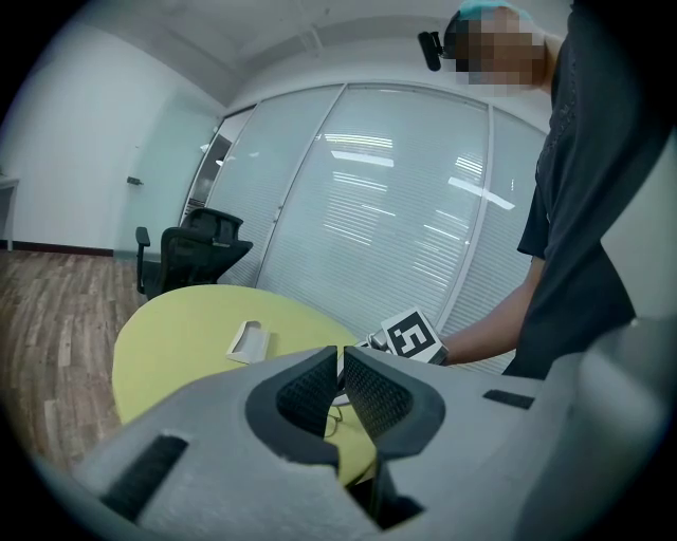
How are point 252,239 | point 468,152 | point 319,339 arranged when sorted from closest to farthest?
1. point 319,339
2. point 468,152
3. point 252,239

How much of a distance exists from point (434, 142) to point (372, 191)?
0.49 metres

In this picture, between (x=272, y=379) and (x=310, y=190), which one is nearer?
(x=272, y=379)

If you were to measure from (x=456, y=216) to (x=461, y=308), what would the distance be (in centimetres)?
44.7

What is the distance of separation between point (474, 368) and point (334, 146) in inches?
58.23

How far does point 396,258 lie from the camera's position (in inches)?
29.63

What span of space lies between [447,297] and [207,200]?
2.24m

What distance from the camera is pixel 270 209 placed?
3.360 ft

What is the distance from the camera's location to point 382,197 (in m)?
0.78

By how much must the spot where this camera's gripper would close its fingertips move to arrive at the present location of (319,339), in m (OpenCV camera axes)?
(-0.076, 0.214, 0.452)

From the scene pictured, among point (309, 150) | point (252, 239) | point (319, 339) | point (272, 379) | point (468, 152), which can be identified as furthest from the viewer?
point (252, 239)

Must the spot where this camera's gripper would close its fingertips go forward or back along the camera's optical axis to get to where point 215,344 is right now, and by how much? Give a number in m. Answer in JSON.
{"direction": "forward", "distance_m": 0.219}

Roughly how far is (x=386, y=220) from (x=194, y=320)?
34.66 inches

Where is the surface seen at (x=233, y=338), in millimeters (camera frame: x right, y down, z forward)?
(-297, 200, 383)

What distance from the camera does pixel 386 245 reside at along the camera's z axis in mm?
770

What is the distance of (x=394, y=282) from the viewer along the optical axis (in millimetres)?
751

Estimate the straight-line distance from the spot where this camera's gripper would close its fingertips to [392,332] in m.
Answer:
0.12

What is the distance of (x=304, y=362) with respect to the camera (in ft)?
0.27

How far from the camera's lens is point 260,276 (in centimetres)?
103.3

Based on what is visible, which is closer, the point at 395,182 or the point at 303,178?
the point at 395,182

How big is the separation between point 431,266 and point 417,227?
20.1 cm

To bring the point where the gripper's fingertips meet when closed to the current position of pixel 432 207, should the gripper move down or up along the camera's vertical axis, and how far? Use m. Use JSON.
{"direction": "up", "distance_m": 0.355}

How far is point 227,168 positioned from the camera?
1.28m

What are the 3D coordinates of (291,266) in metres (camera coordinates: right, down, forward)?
(-0.285, -0.009, 0.950)

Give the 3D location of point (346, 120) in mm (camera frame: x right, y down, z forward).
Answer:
(57, -1017, 865)

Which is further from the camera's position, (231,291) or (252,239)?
(252,239)

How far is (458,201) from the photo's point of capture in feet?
2.14
